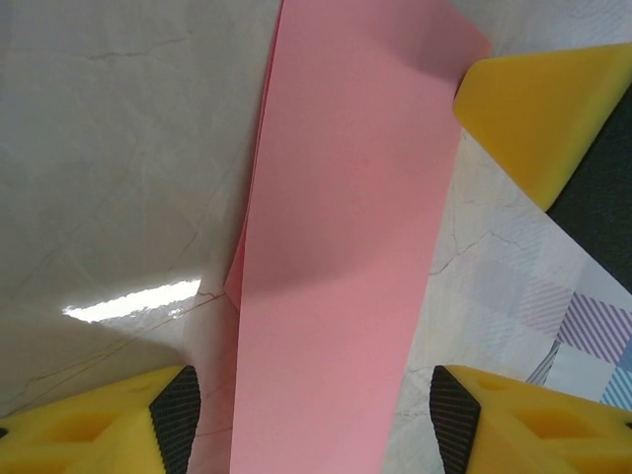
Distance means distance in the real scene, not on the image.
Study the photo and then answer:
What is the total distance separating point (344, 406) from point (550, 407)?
0.328 ft

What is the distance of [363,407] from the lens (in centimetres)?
17.1

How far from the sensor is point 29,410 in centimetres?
7.0

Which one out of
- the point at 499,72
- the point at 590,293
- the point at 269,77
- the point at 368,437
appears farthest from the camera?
the point at 590,293

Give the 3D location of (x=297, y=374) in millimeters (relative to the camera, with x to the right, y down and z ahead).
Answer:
(-4, 45, 127)

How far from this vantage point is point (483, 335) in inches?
10.73

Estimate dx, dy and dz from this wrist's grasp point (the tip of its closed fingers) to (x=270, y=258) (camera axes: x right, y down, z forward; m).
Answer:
(-0.011, -0.030, 0.008)

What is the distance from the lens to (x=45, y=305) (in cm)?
6.6

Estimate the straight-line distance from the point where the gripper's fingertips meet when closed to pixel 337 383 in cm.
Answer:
5.9

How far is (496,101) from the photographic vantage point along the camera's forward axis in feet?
0.342

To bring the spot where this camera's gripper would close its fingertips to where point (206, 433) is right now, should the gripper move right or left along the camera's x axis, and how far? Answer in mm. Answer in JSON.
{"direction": "left", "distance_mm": 29}

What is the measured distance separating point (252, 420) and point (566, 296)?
0.506 meters

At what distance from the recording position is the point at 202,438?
10.6 cm

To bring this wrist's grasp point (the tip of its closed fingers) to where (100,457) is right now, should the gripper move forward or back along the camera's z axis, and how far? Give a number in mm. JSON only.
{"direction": "back", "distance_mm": 37}

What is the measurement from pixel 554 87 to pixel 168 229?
87 millimetres

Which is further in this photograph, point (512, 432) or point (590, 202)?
point (590, 202)

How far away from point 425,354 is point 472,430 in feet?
0.458

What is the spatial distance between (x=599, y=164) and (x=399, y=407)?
16.4cm

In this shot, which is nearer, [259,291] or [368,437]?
[259,291]

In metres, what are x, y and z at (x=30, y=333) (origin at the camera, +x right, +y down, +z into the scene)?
(-0.048, 0.016, 0.066)

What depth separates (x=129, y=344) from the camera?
0.080m

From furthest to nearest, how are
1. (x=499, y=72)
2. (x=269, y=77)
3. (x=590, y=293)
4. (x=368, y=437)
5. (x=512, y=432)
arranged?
(x=590, y=293)
(x=368, y=437)
(x=499, y=72)
(x=269, y=77)
(x=512, y=432)

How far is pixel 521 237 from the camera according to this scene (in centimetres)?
25.9

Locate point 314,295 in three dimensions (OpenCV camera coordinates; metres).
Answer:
(0.001, 0.018, 0.119)

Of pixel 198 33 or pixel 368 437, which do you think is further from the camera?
pixel 368 437

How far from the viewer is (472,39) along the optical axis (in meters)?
0.133

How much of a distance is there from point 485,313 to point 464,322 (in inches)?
1.37
